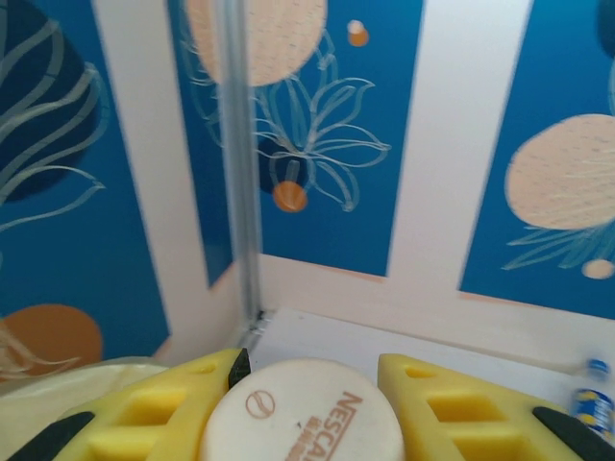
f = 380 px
**Question:** If you stretched a string from the spot at pixel 535,310 straight to the smooth off-white disc located at 288,432, how long would it be in inches?
**Answer:** around 27.6in

**Question:** Which is closer to the camera if you compare the smooth off-white disc located at 288,432 and the spot at pixel 580,194?
**Answer:** the smooth off-white disc located at 288,432

**Question:** distance camera the spot at pixel 378,81
Report lengths in inches.
**Answer:** around 21.3in

**Question:** Give the depth of the spot at pixel 535,310 relative to the camera. Report lengths in inches.
**Answer:** around 25.0in

**Question:** Can you tell how far the spot at pixel 181,34 is from the camera in inches?
**Answer:** around 18.6in

**Question:** is the camera less than 40in away from the spot at pixel 333,79
**Answer:** yep

**Question:** What distance separates the spot at pixel 68,175 from the camera in inches?
**Answer:** around 13.9in

